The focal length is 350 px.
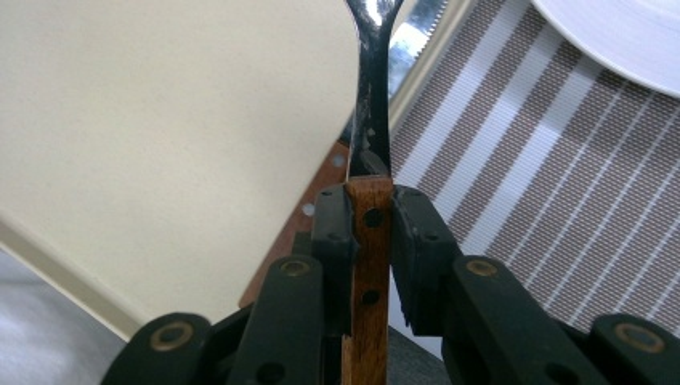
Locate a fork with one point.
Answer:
(371,121)

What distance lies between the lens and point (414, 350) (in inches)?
6.86

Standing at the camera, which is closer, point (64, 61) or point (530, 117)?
point (530, 117)

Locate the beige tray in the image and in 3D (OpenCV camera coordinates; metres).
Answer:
[161,121], at (-0.100, -0.041, 0.195)

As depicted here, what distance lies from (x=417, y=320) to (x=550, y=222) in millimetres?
124

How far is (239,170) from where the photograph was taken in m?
0.188

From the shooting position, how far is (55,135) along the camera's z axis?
20.4 cm

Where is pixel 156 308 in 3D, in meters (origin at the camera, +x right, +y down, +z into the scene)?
(-0.102, 0.065, 0.194)

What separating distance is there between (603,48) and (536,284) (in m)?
0.105

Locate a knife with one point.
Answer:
[321,182]

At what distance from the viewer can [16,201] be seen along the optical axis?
20.7 cm

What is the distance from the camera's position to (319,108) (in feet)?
0.595

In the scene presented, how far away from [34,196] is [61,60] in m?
0.083

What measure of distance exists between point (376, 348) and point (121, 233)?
170 mm

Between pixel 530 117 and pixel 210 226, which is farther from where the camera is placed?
pixel 210 226

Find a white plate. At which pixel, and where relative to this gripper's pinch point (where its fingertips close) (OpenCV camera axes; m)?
[616,40], offset (0.099, -0.067, 0.022)

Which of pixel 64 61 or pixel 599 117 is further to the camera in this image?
pixel 64 61

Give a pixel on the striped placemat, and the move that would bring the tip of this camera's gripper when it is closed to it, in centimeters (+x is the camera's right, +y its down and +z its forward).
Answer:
(544, 185), offset (9.0, -1.2, 5.4)

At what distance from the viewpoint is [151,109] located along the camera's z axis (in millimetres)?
196

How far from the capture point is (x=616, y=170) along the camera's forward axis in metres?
0.162

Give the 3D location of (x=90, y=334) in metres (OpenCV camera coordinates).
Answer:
(-0.143, 0.082, 0.199)

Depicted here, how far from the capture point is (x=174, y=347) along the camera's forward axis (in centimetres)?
5.4
